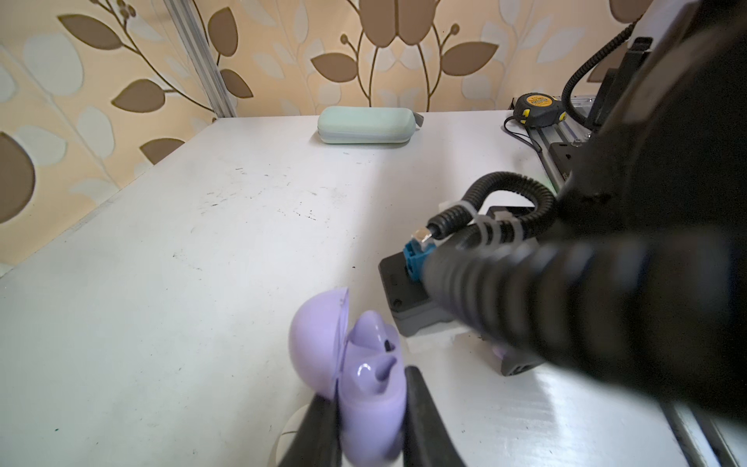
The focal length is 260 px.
Operator: is the lid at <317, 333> less than 3 cm across
Robot: Yes.
Operator: What 3D move in camera directions (left/right, up/down, forward/back) takes the lid at <317, 333> to the position of the lilac charging case at <356, 364>? [centimeters] Use signs: + is left and up and forward.
Robot: (-1.2, -0.8, -0.3)
